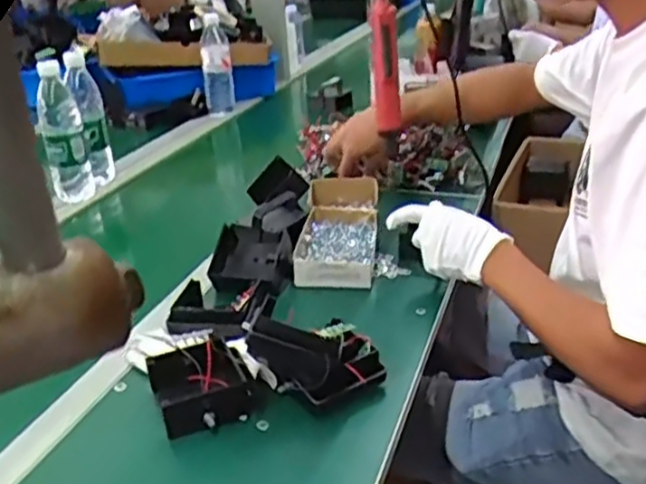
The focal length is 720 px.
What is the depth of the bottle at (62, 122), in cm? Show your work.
Endpoints: (43, 60), (80, 201)
Real span ≈ 24.6 cm
Span in pixels = √((80 − 43)² + (201 − 60)²) = 146 px
Distance = focal length × real span / span in pixels = 720 × 24.6 / 146 = 121.3 cm
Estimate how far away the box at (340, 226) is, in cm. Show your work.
Endpoints: (335, 178), (335, 288)
Real span ≈ 16.0 cm
Span in pixels = 288 − 178 = 110 px
Distance = focal length × real span / span in pixels = 720 × 16.0 / 110 = 104.7 cm
